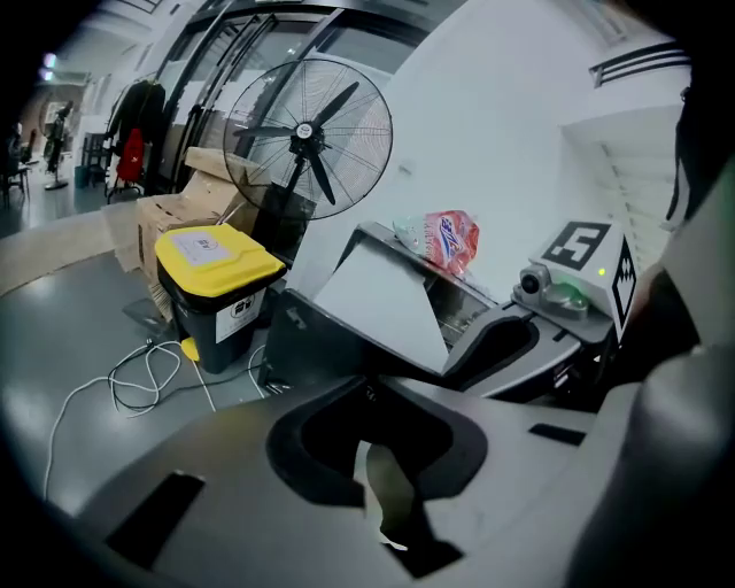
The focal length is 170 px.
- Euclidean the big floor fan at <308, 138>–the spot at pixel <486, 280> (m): 1.414
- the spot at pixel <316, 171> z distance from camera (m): 0.677
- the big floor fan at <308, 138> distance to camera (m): 0.566
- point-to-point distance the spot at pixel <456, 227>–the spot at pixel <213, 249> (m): 0.802
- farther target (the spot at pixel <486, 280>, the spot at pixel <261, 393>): spot at pixel <486, 280>
